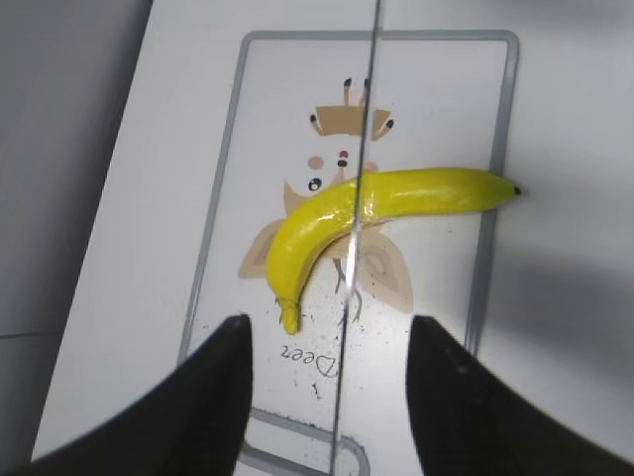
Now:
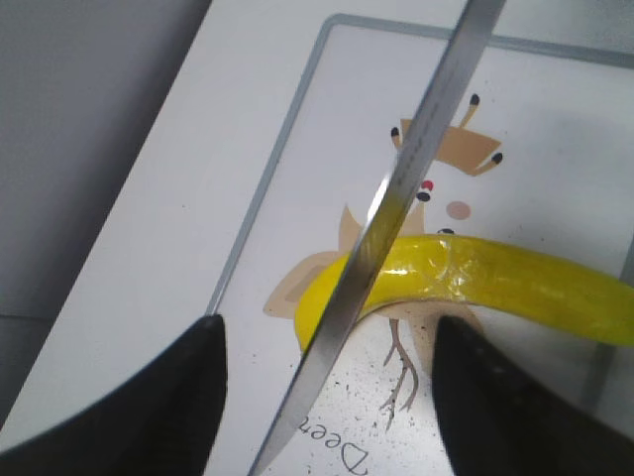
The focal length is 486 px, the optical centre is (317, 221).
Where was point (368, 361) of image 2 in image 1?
[323, 294]
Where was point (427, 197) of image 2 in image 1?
[345, 163]
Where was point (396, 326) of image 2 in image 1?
[339, 263]
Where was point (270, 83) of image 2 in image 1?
[207, 97]
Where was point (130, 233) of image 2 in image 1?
[115, 242]
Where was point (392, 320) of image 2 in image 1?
[335, 260]
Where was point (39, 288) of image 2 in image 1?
[45, 304]
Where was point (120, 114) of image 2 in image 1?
[84, 145]
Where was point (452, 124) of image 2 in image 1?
[353, 105]
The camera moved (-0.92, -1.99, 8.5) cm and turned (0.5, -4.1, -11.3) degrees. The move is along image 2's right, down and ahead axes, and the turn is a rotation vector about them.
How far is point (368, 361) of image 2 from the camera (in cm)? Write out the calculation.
Match in image 1: (323, 294)
Lens distortion: small
Corrected for the turn = (323, 294) rotated by (-0.5, 4.1, 11.3) degrees = (343, 302)
Parallax in y = 302 - 361 = -59 px
Pixels from centre = 302 - 221 = 81 px
Depth = (focal length * move down - pixels from centre * move ahead) / parallax = (486 * (-1.99) - 81 * 8.5) / (-59) = (-967.14 - 688.5) / (-59) = -1655.64 / (-59) = 28.1 cm
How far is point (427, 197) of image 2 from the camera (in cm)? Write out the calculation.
Match in image 1: (345, 163)
Lens distortion: small
Corrected for the turn = (345, 163) rotated by (-0.5, 4.1, 11.3) degrees = (390, 177)
Parallax in x = 390 - 427 = -37 px
Pixels from centre = 390 - 317 = 73 px
Depth = (focal length * move right - pixels from centre * move ahead) / parallax = (486 * (-0.92) - 73 * 8.5) / (-37) = (-447.12 - 620.5) / (-37) = -1067.62 / (-37) = 28.9 cm
